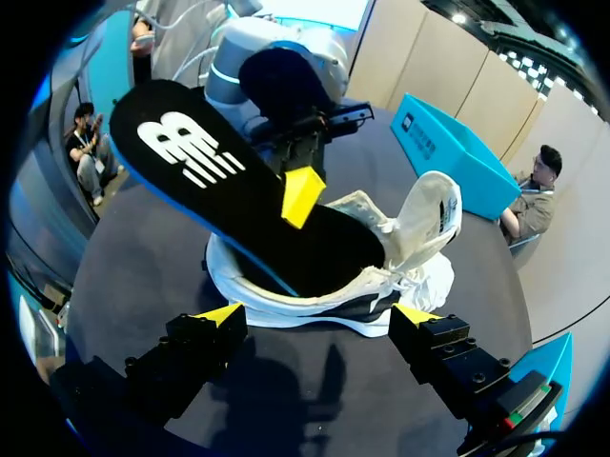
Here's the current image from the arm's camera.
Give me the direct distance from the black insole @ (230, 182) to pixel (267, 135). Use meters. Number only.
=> 0.107
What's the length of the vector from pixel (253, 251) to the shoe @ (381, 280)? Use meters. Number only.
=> 0.091
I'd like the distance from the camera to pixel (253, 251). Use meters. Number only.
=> 0.108
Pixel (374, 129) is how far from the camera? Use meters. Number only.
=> 0.537
